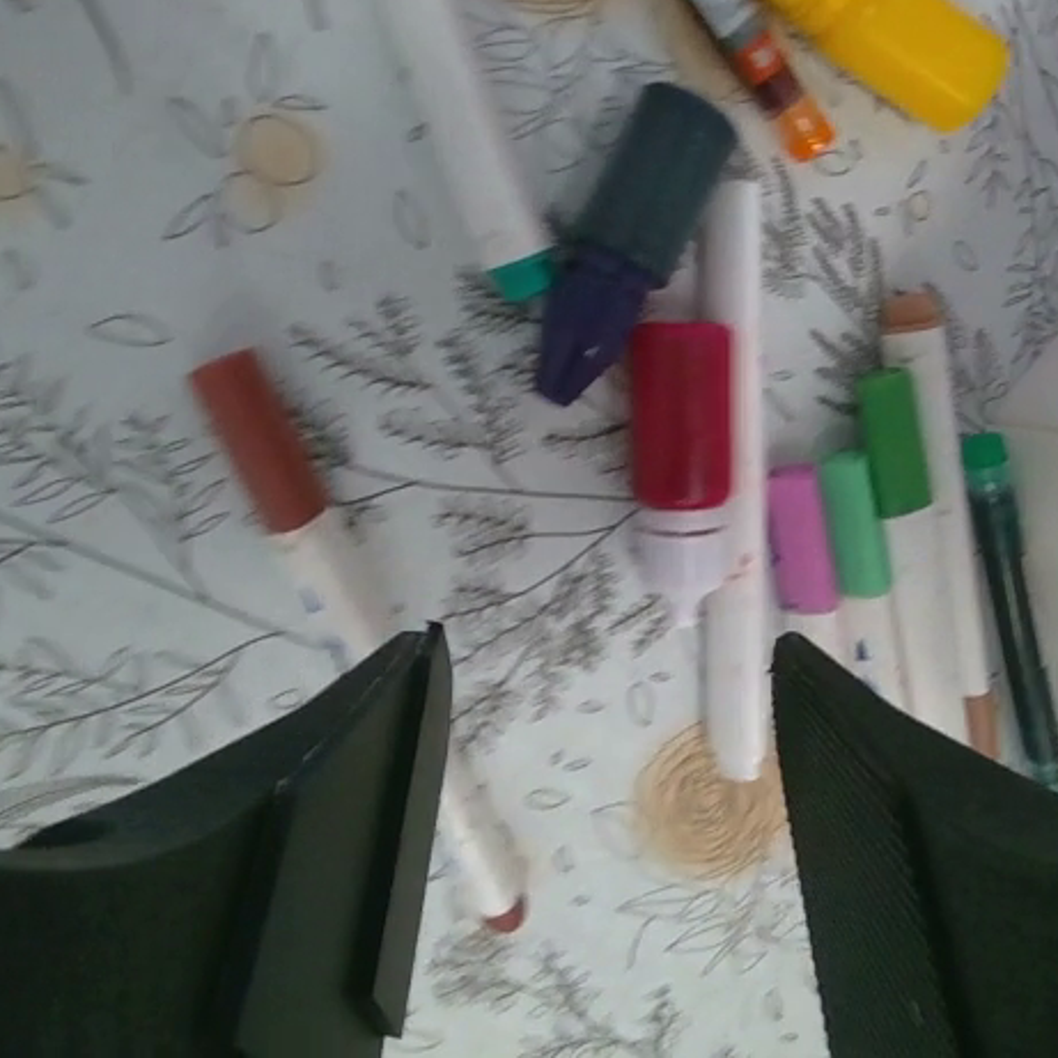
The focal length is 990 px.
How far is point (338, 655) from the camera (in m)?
0.182
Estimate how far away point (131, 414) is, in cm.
16.4
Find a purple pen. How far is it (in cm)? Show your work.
Location: (632, 237)
Edge pixels: (550, 398), (699, 100)
Span in pixels = sqrt((699 - 550)^2 + (398 - 100)^2) = 333 px
True span ≈ 5.8 cm
Depth = focal length * true span / span in pixels = 990 * 5.8 / 333 = 17.2 cm
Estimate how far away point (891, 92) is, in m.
0.193
